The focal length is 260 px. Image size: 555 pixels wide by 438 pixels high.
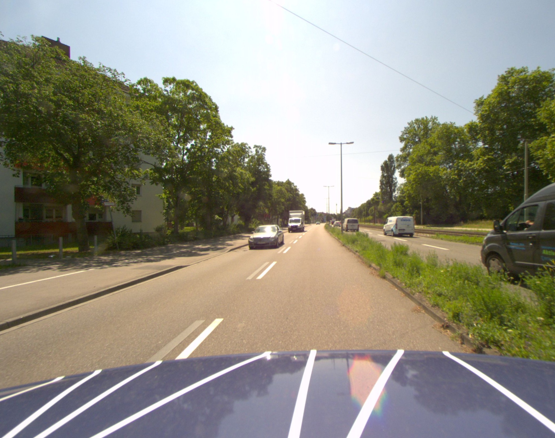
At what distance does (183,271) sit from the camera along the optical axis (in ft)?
33.0

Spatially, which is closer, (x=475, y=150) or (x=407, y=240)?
(x=407, y=240)

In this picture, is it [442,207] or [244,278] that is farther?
[442,207]

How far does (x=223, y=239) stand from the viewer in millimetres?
25148

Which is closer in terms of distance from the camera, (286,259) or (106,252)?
(286,259)

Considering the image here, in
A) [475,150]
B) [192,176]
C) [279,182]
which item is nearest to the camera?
[192,176]

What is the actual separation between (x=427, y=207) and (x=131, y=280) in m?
60.2

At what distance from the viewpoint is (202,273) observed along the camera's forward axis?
30.9 ft

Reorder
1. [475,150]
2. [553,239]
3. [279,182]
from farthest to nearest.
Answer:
[279,182] > [475,150] > [553,239]

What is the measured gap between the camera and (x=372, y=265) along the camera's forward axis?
26.2 ft

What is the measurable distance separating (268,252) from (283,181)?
181 feet

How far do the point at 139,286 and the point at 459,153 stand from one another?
50.5 meters

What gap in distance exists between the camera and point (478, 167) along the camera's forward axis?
35.2m

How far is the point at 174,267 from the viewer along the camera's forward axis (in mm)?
10585

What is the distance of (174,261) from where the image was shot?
12.2 meters

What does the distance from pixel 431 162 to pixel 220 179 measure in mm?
43875

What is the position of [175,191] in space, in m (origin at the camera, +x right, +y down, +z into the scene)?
(-7.76, -2.18, 21.72)

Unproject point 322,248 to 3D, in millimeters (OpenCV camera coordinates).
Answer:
(2810, 1774, 15354)

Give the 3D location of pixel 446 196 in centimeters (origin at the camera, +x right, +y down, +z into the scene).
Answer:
(3124, -419, 4345)

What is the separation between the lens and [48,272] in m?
9.76

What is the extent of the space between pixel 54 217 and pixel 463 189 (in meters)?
50.4

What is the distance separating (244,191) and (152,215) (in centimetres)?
976

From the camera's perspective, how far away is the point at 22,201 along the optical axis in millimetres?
22834
